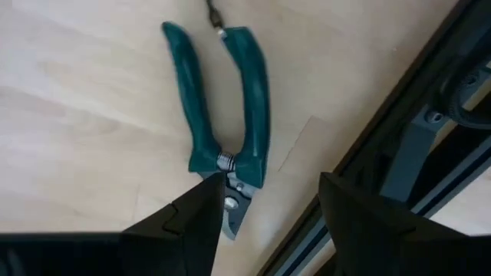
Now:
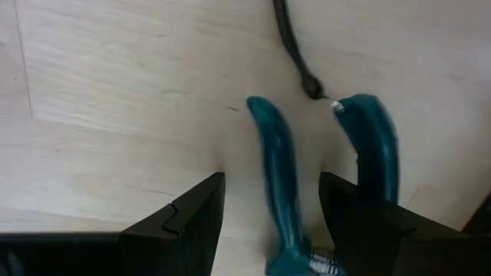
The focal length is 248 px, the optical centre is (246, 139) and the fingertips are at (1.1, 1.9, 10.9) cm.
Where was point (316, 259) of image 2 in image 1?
[221, 159]
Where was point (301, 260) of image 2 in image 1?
[210, 160]
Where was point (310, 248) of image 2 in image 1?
[220, 152]
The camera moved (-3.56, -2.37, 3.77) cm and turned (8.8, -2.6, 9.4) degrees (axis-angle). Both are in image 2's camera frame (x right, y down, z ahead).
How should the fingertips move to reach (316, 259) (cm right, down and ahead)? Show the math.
In image 1: (221, 159)
Lens distortion: small
Corrected for the turn = (221, 159) rotated by (-8.8, 2.6, -9.4) degrees = (239, 201)
Shift in x = 239 - 316 = -77 px
Pixels from centre = 239 - 246 = -7 px
Depth = (focal length · move right - pixels from centre · move ahead) / shift = (248 · (-3.56) - (-7) · 3.77) / (-77) = (-882.88 - (-26.39)) / (-77) = -856.49 / (-77) = 11.1 cm
Right of the camera = (x - centre x) · depth / focal length = (316 - 246) · 11.1 / 248 = 3.1 cm
Down from the camera = (y - centre y) · depth / focal length = (259 - 139) · 11.1 / 248 = 5.4 cm
From the fingertips = (right, down, depth) - fingertips = (3.1, 5.4, 11.1) - (1.1, 1.9, 10.9) = (2.0, 3.5, 0.2) cm
Is that point where the fingertips would close? no
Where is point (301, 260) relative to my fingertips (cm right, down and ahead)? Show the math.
In image 1: (210, 160)
Lens distortion: small
Corrected for the turn = (210, 160) rotated by (-8.8, 2.6, -9.4) degrees = (228, 204)
Shift in x = 228 - 301 = -73 px
Pixels from centre = 228 - 246 = -18 px
Depth = (focal length · move right - pixels from centre · move ahead) / shift = (248 · (-3.56) - (-18) · 3.77) / (-73) = (-882.88 - (-67.86)) / (-73) = -815.02 / (-73) = 11.2 cm
Right of the camera = (x - centre x) · depth / focal length = (301 - 246) · 11.2 / 248 = 2.5 cm
Down from the camera = (y - centre y) · depth / focal length = (260 - 139) · 11.2 / 248 = 5.5 cm
From the fingertips = (right, down, depth) - fingertips = (2.5, 5.5, 11.2) - (1.1, 1.9, 10.9) = (1.4, 3.6, 0.3) cm
Is that point where the fingertips would close? no
